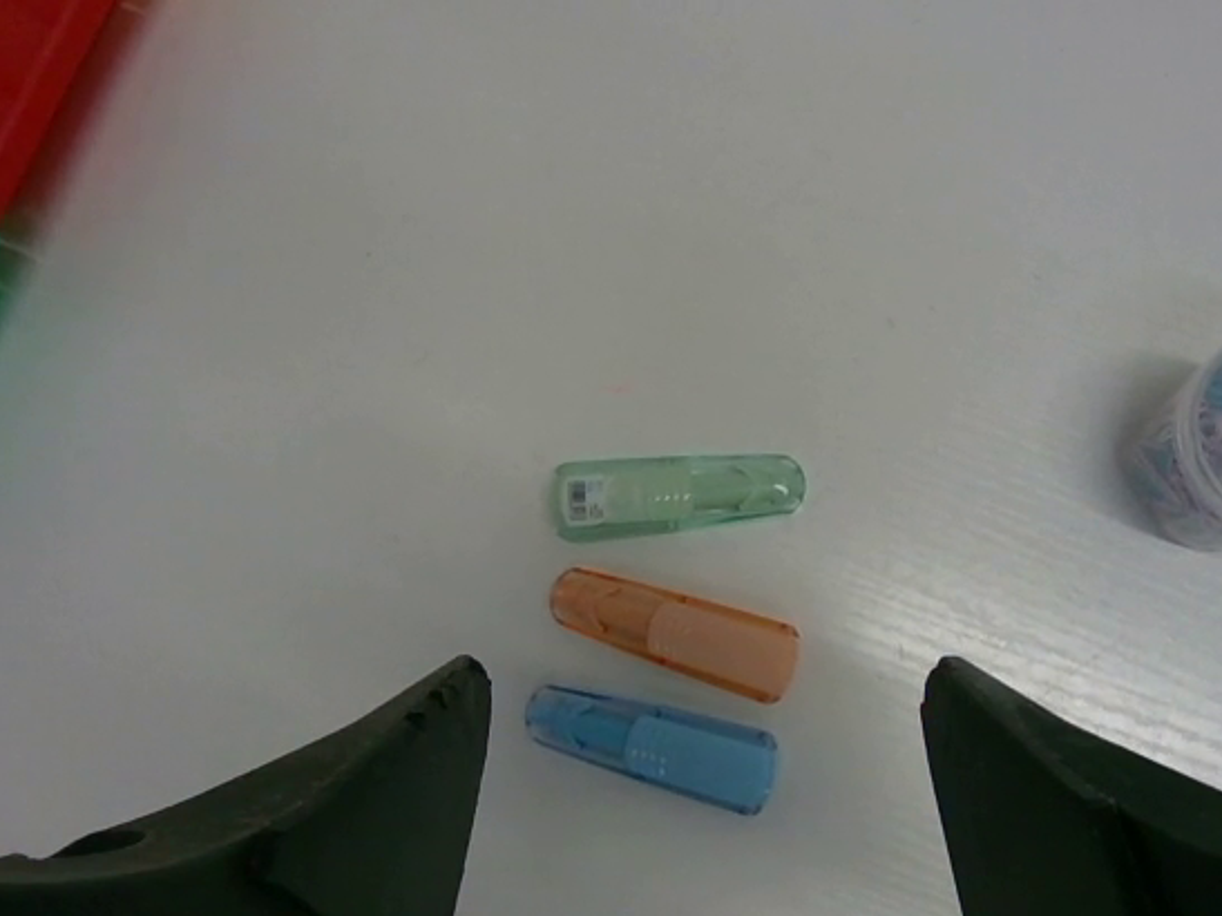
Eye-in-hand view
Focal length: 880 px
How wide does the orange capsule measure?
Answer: Approximately 24 millimetres.
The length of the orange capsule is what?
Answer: around 83 millimetres
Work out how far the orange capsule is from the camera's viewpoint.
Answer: The orange capsule sits about 282 millimetres away.
